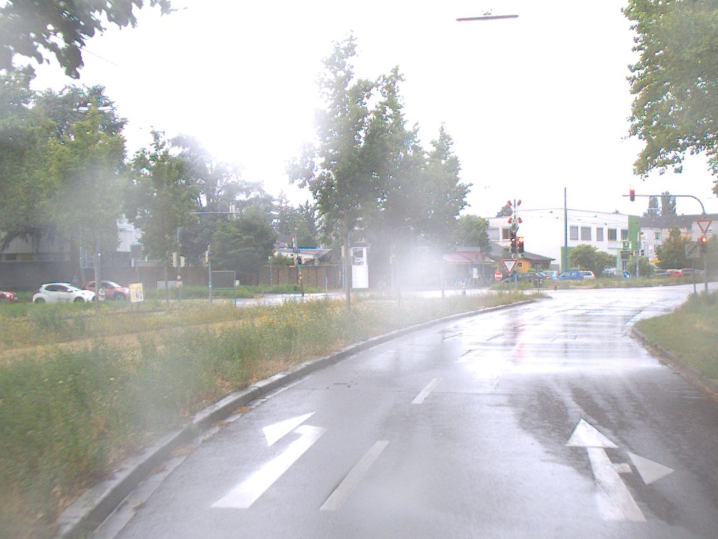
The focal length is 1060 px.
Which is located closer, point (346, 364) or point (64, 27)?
point (64, 27)

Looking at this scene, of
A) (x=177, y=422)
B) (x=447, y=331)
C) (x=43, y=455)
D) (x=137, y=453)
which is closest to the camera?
(x=43, y=455)

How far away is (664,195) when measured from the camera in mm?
55688

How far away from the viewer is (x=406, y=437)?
10.3 metres

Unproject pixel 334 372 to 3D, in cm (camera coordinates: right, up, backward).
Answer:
(-38, -156, -1698)

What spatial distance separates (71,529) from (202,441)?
4.38 metres

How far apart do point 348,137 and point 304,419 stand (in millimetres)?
15103

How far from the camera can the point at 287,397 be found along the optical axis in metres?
13.6

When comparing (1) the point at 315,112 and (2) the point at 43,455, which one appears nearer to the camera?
(2) the point at 43,455

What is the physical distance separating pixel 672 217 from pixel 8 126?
38.0 m

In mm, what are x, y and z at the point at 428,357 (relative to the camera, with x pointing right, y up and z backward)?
(1309, -1567, -19943)

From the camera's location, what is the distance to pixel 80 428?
744cm

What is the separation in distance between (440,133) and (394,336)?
54.4 ft

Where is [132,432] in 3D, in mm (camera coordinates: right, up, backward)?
(-1833, -1259, -8712)

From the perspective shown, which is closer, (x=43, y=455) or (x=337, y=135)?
(x=43, y=455)

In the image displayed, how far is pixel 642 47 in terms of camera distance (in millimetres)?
33018

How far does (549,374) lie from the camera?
16.4 meters

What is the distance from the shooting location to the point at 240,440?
10.1 metres

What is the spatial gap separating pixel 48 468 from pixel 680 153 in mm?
37493

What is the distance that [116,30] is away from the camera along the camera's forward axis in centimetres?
653

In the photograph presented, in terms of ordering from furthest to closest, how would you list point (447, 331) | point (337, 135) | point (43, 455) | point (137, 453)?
point (447, 331)
point (337, 135)
point (137, 453)
point (43, 455)

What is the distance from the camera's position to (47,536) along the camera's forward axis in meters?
5.23

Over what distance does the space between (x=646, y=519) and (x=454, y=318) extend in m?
29.0
